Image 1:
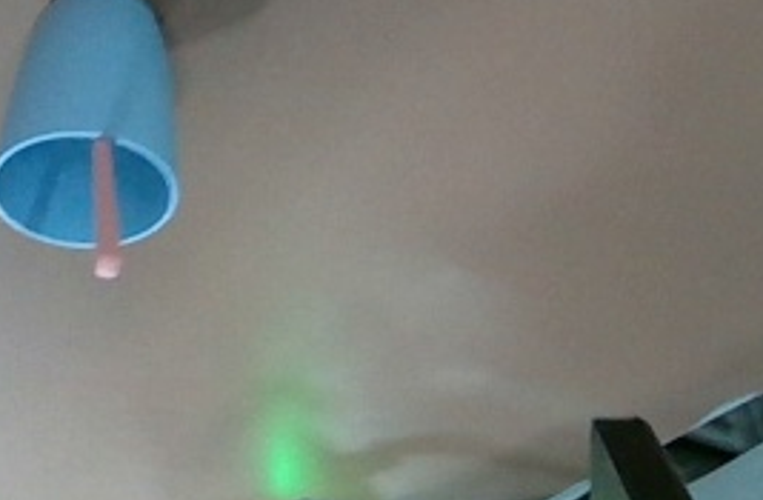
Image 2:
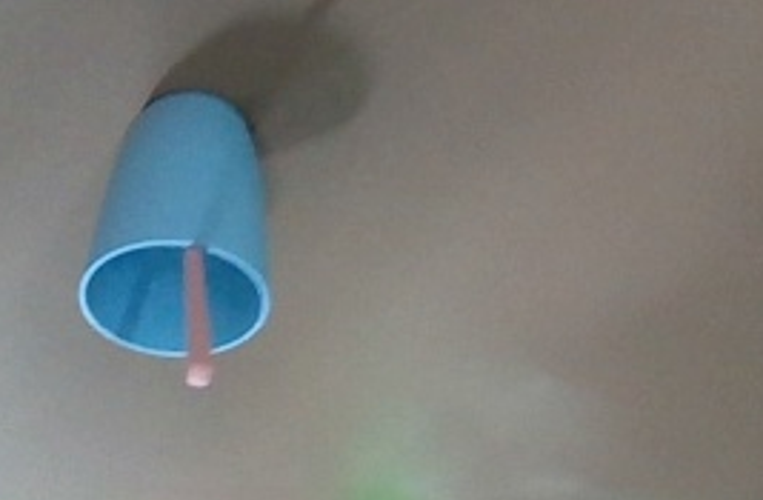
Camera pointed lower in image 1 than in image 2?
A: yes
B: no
A
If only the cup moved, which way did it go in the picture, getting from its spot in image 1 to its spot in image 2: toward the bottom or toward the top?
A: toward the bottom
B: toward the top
A
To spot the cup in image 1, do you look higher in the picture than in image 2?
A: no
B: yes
B
